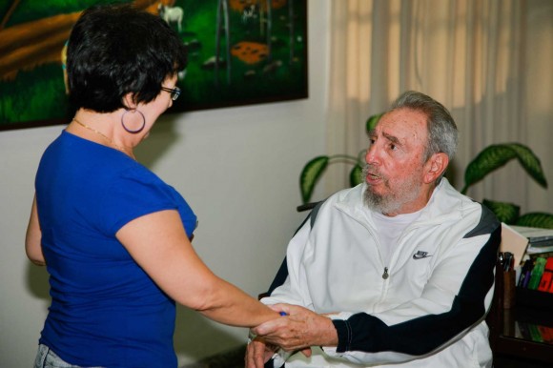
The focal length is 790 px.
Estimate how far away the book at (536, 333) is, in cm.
268.0
